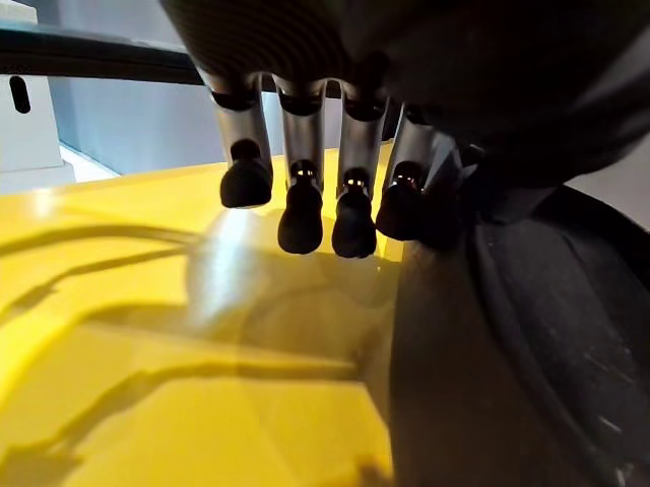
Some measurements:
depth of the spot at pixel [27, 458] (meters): 0.071
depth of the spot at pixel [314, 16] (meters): 0.049
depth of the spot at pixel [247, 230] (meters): 0.152
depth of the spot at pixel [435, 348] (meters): 0.092
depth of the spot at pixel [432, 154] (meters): 0.087
